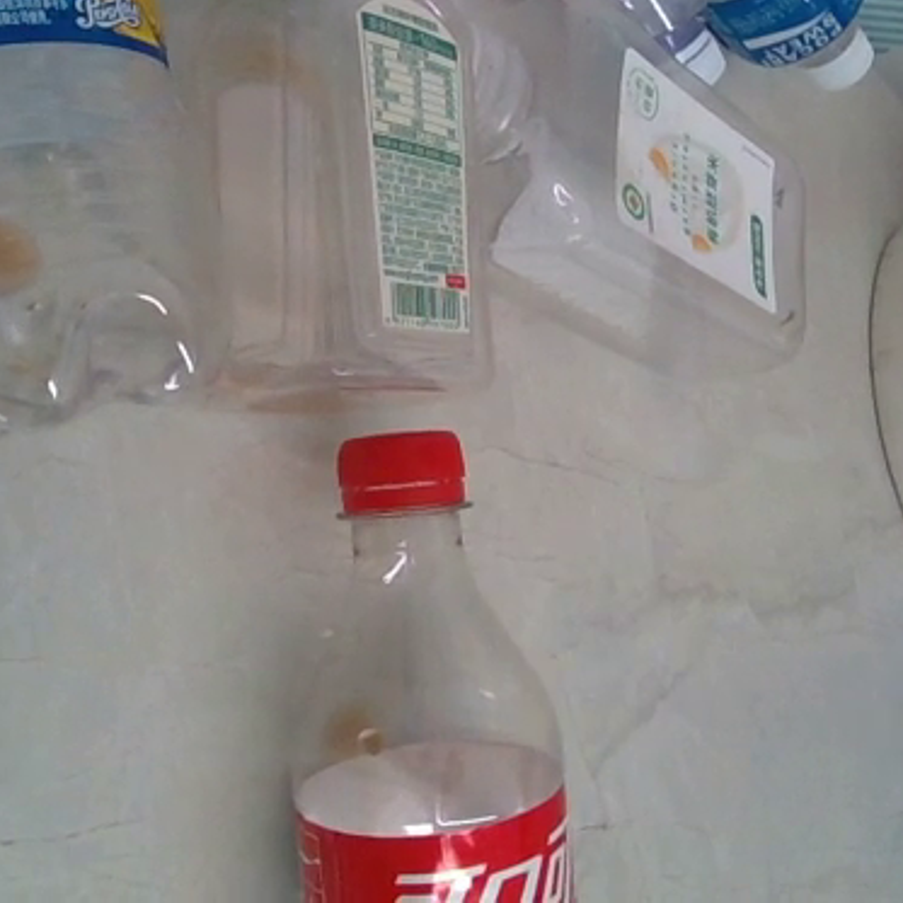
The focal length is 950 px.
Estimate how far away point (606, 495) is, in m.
0.329
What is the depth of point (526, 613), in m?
0.293
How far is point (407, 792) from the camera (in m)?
0.196
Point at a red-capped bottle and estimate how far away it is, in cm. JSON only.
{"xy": [427, 746], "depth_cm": 20.1}
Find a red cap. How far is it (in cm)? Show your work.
Position in the image: (410, 468)
Opposite edges: (341, 477), (464, 467)
Size in the image = √((464 - 341)² + (477 - 467)²) = 123 px
Real size ≈ 2.9 cm
Distance = focal length · real size / size in the image = 950 · 2.9 / 123 = 22.4 cm
